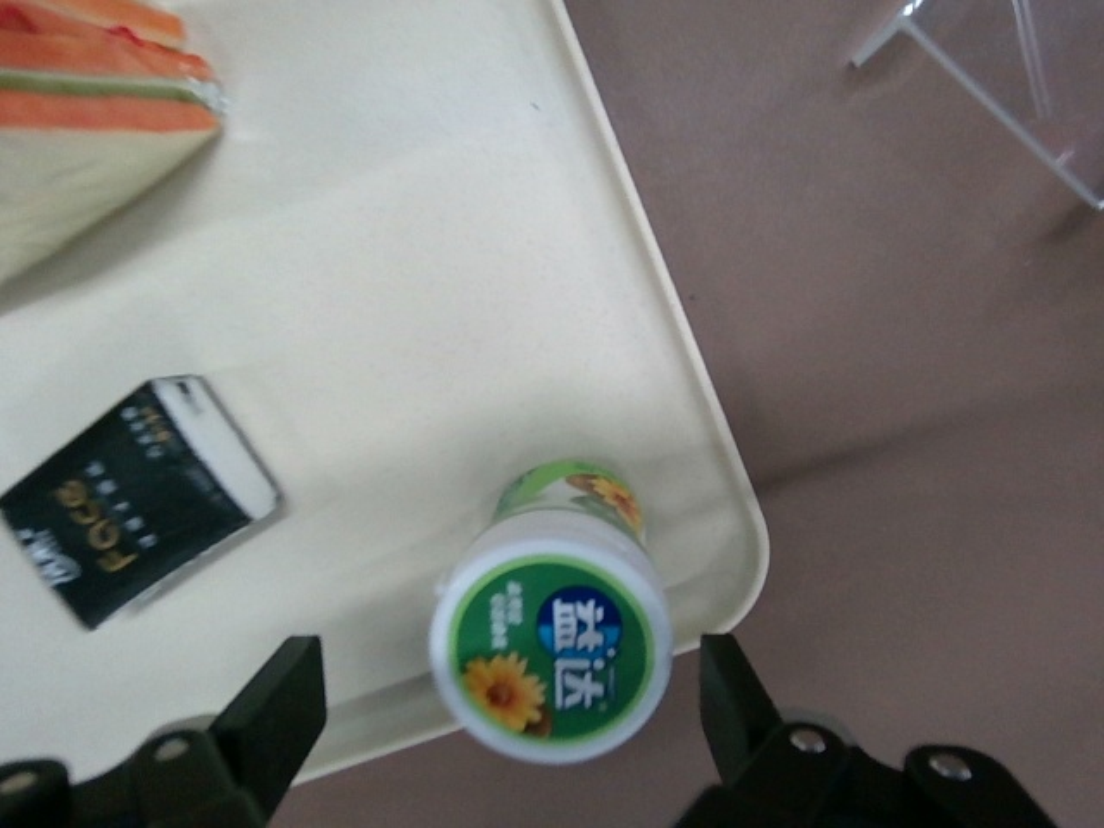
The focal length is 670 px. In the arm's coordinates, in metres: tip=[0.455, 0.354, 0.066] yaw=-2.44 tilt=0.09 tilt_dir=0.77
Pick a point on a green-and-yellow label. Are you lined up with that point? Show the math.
Green-and-yellow label: at (549, 642)
Where the gripper would land: (517, 643)
Offset right in the picture ≈ 0.009 m
Offset up in the picture ≈ 0.004 m
Picture right, in the arm's axes = (cos(yaw), sin(yaw)) = (cos(-2.44), sin(-2.44)) = (-0.764, -0.645)
Picture up, in the arm's axes = (-sin(yaw), cos(yaw)) = (0.645, -0.764)
Move = offset right * picture right + offset up * picture up = 0.009 * (-0.764, -0.645) + 0.004 * (0.645, -0.764) = (-0.004, -0.009) m
Target = tip + move = (0.455, 0.354) + (-0.004, -0.009) = (0.451, 0.345) m
Distance to move = sqrt((-0.004)^2 + (-0.009)^2) = 0.010 m
Lined up (within 0.02 m)? 0.010 < 0.02, so yes
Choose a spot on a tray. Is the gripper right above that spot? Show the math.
Tray: at (432, 259)
Where the gripper would land: (517, 643)
Offset right in the picture ≈ -0.037 m
Offset up in the picture ≈ 0.096 m
Picture right, in the arm's axes = (cos(yaw), sin(yaw)) = (cos(-2.44), sin(-2.44)) = (-0.764, -0.645)
Picture up, in the arm's axes = (-sin(yaw), cos(yaw)) = (0.645, -0.764)
Move = offset right * picture right + offset up * picture up = -0.037 * (-0.764, -0.645) + 0.096 * (0.645, -0.764) = (0.090, -0.049) m
Target = tip + move = (0.455, 0.354) + (0.090, -0.049) = (0.545, 0.305) m
Distance to move = sqrt(0.090^2 + (-0.049)^2) = 0.102 m
Lined up (within 0.02 m)? 0.102 >= 0.02, so no
